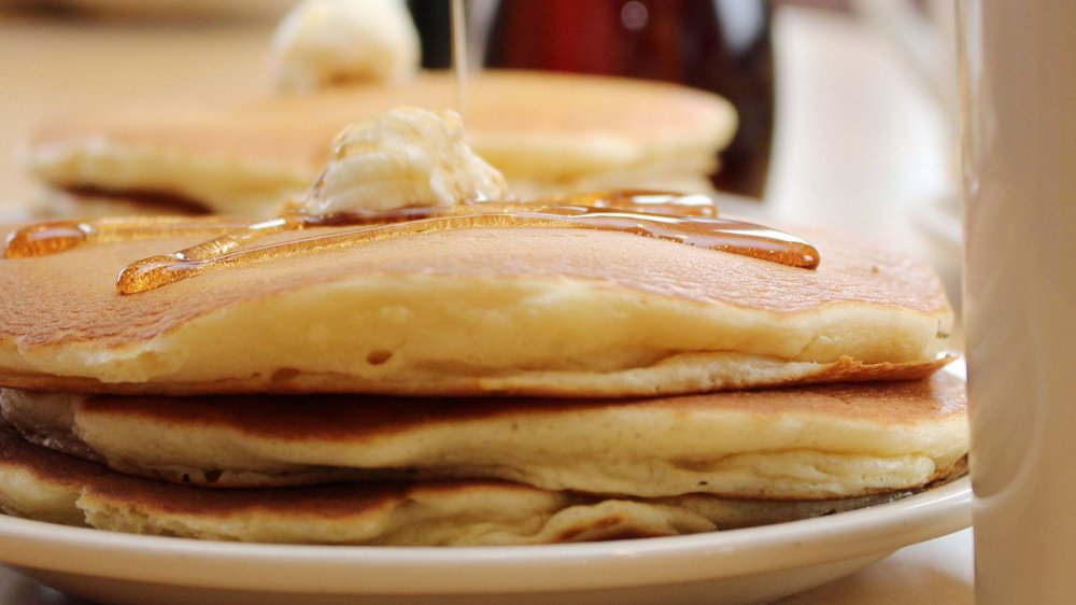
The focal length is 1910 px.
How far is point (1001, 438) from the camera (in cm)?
18.1
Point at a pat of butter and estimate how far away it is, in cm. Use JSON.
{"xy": [405, 166], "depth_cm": 22.6}
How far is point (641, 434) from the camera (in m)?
0.19
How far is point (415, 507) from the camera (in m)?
0.19
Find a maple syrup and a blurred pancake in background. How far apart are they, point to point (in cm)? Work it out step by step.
Maple syrup: at (487, 213), depth ≈ 21.6 cm
Blurred pancake in background: at (303, 125), depth ≈ 40.8 cm
Difference across the image ≈ 5.2 cm
Depth difference = 40.8 - 21.6 = 19.2 cm
Distance = √(difference across the image² + depth difference²) = √(5.2² + 19.2²) = 19.9 cm
